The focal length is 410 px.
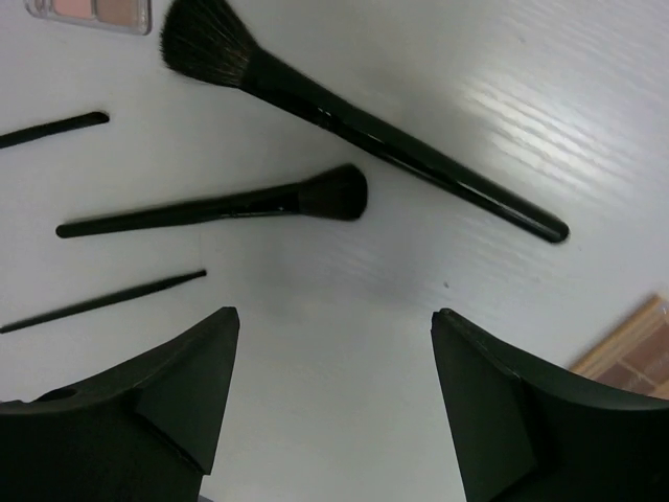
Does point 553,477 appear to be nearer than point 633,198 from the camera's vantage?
Yes

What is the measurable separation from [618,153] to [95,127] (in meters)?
0.237

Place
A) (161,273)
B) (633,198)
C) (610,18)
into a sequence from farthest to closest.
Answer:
(161,273) → (633,198) → (610,18)

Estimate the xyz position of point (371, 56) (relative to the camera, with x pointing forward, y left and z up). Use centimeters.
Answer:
(16.6, -1.2, 8.1)

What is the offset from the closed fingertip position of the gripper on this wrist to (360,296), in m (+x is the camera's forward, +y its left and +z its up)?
(0.063, -0.012, 0.001)

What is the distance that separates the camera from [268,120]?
184mm

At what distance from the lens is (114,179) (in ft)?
0.689

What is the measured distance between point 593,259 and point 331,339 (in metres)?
0.133

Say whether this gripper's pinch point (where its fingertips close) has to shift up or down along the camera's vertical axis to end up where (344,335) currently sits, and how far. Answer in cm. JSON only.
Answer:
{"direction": "down", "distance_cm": 2.1}

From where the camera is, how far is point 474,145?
17.3cm

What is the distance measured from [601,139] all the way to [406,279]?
10.1 centimetres

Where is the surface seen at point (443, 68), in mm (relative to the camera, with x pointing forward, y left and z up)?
(164, -41, 75)

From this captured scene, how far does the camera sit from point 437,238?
0.631ft

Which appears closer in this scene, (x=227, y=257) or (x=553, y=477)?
(x=553, y=477)

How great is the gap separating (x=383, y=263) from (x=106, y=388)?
0.466 feet

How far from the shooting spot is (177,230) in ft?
0.707

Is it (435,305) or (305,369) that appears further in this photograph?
(305,369)

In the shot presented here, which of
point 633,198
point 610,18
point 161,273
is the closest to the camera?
point 610,18

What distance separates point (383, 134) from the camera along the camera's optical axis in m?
0.171

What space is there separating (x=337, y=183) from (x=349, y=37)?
5.9cm

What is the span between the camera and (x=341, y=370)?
233 mm

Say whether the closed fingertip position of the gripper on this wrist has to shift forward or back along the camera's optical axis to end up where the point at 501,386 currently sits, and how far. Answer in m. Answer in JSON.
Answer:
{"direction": "back", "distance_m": 0.061}

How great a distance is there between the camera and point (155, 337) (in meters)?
0.249

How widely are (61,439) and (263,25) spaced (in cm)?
16.5

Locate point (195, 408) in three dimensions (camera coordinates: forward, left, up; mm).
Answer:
(104, 37, -39)

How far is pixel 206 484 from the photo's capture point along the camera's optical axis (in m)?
0.296

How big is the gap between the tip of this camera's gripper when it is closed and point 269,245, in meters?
0.075
